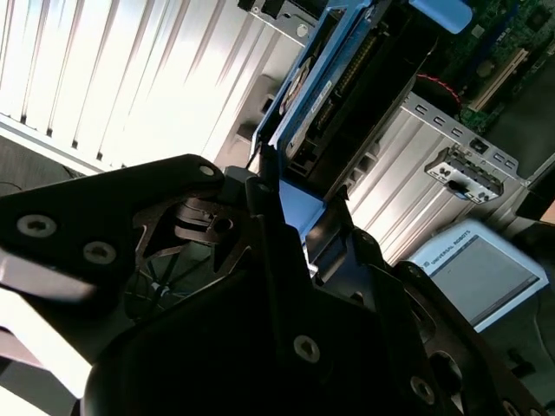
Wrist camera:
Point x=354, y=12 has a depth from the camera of 131 millimeters.
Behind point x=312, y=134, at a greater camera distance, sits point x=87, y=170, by 412 millimeters.
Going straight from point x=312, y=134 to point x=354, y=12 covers 49 millimeters.
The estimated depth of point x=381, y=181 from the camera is 541 millimeters.
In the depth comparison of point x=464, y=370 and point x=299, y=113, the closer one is point x=464, y=370.
